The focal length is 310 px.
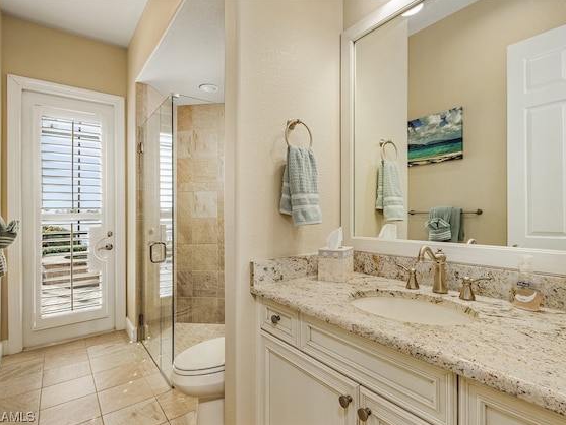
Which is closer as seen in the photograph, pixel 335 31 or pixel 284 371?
pixel 284 371

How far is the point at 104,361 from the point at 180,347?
678mm

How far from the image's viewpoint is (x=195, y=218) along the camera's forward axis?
2975mm

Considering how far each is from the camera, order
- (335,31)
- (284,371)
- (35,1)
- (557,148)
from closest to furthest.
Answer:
(557,148) → (284,371) → (335,31) → (35,1)

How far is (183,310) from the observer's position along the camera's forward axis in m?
2.86

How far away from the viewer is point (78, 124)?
282 centimetres

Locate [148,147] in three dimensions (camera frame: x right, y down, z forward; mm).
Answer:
(-1122, -542, 2598)

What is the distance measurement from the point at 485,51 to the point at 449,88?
16cm

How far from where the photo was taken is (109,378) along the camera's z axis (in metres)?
2.13

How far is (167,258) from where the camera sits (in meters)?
2.35

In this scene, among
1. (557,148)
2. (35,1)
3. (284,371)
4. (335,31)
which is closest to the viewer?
(557,148)

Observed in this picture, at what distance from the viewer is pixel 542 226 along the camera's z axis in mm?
981

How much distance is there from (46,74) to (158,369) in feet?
8.58

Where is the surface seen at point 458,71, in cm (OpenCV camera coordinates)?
(70, -56, 120)

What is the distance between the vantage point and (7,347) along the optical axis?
250cm

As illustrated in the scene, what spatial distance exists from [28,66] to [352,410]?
11.2 feet

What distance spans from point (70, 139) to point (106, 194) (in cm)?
55

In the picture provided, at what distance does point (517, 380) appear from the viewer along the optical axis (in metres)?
0.54

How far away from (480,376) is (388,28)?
4.80ft

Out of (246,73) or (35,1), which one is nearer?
(246,73)

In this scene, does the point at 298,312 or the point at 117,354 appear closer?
the point at 298,312

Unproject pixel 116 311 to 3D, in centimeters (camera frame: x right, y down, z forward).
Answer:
(-160, 95, 299)

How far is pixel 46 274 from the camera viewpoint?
269 cm
